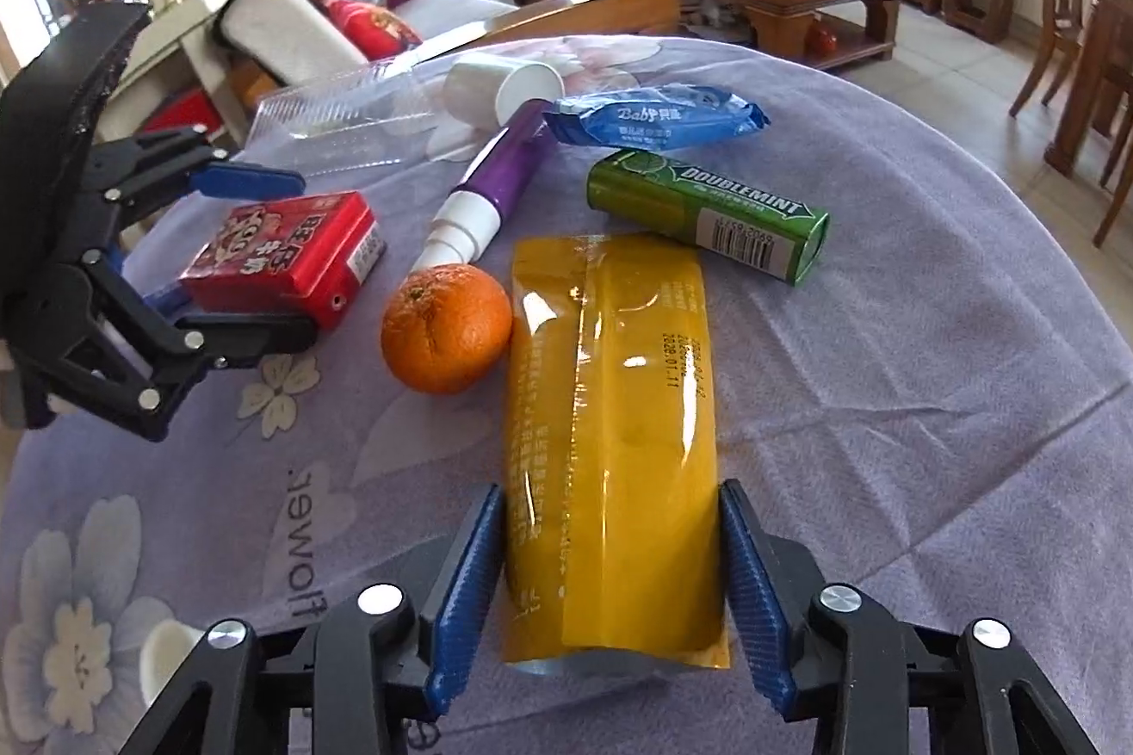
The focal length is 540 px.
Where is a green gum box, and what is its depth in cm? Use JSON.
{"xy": [709, 213], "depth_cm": 15.7}
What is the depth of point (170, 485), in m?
0.154
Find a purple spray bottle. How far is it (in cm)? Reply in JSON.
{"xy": [498, 182], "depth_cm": 18.6}
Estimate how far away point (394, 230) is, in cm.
21.0
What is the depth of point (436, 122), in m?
0.258
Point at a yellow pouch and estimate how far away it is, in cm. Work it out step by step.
Position in the image: (615, 432)
Edges: (503, 450), (717, 452)
Apparent span = √((717 - 503)² + (452 - 450)²) = 214 px
True span ≈ 4.8 cm
Depth = focal length · true span / apparent span = 540 · 4.8 / 214 = 12.1 cm
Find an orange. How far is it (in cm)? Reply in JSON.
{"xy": [447, 329], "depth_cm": 13.2}
